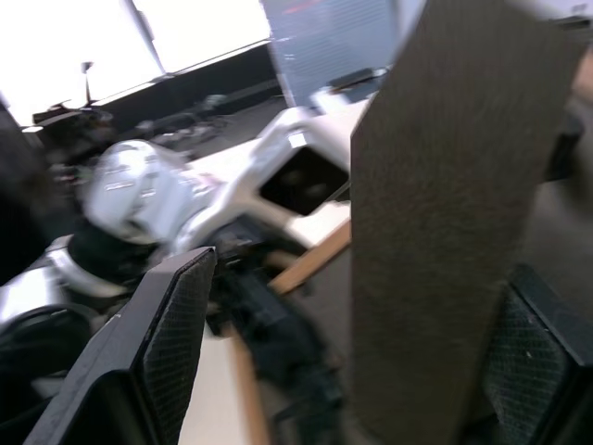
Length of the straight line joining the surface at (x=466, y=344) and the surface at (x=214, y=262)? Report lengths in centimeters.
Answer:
6.8
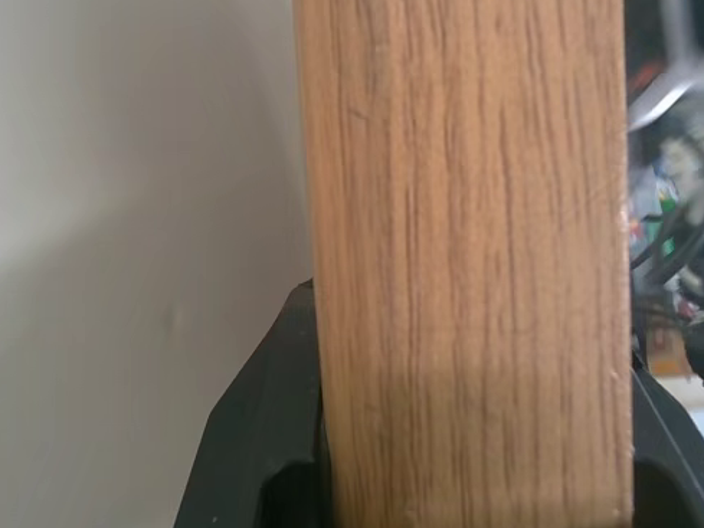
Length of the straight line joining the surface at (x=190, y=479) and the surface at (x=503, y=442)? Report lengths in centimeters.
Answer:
3.2
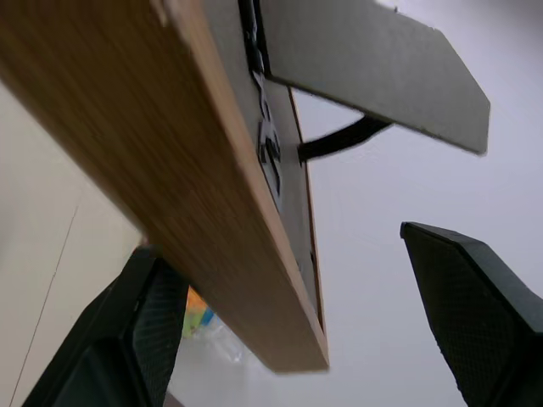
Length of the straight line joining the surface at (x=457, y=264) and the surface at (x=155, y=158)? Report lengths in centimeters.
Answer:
6.6
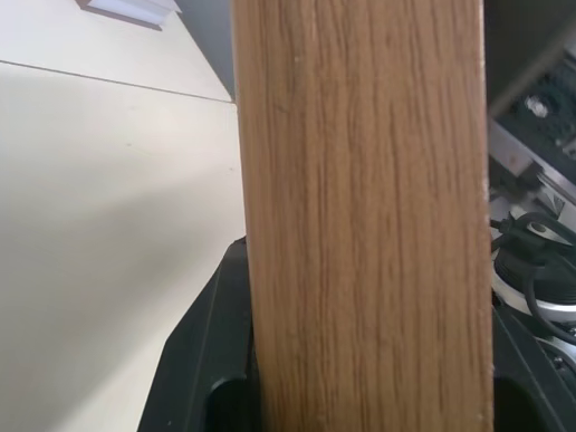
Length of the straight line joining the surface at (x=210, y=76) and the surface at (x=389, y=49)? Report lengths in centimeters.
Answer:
67.1
